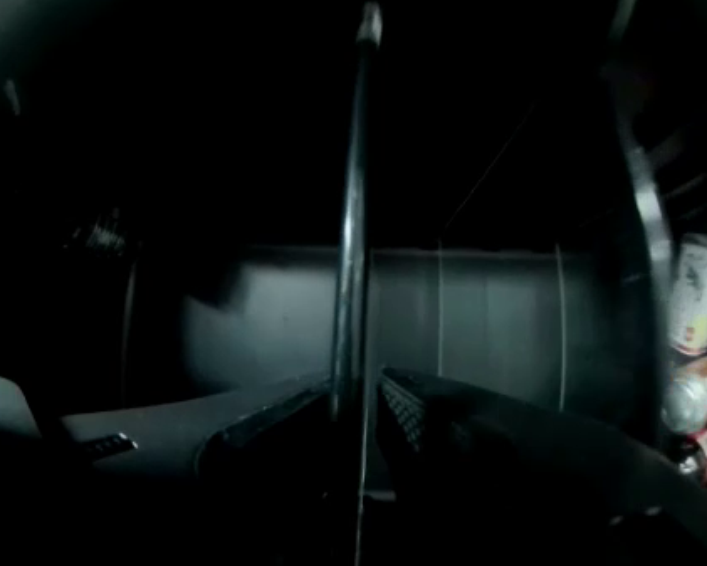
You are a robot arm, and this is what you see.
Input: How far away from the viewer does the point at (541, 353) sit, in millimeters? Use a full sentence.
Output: The point at (541, 353) lies at roughly 232 millimeters from the camera.
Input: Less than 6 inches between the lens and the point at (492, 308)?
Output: No
